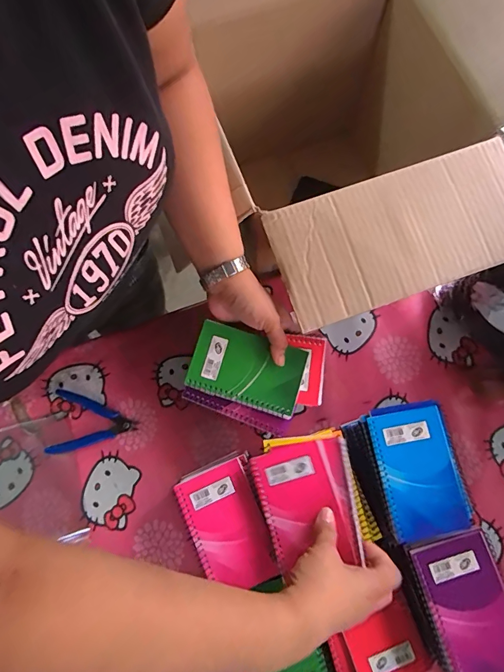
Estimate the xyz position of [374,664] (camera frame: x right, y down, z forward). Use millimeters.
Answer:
(133, 358, 431)

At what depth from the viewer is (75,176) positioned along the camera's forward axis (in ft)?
0.787

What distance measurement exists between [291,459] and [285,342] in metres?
0.132

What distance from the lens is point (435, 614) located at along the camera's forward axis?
1.346ft

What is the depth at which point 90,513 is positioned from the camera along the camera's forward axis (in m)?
0.507

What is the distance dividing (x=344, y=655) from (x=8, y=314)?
0.487 metres

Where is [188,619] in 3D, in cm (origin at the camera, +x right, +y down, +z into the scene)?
(-4.3, 19.4, 27.0)

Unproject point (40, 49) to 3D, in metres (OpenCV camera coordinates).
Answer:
(-0.103, -0.140, 0.193)

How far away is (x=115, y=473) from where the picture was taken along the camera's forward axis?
0.522m

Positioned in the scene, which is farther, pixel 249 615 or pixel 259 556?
pixel 259 556

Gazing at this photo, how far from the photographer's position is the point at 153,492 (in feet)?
1.697

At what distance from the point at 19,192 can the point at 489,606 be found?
557 mm

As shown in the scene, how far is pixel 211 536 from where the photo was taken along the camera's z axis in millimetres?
445

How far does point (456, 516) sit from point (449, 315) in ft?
0.876

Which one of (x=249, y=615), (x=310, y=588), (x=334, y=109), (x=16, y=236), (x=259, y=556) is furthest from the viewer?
(x=334, y=109)

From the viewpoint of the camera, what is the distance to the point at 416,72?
555 mm

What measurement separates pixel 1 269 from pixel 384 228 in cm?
37.1

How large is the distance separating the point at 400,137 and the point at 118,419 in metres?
0.618

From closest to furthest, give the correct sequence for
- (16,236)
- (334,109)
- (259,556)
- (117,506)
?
(16,236), (259,556), (117,506), (334,109)

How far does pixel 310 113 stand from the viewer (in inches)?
27.63

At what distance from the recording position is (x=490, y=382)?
1.756 feet

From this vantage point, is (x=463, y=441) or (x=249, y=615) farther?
(x=463, y=441)

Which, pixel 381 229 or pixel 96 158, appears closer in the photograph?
pixel 96 158
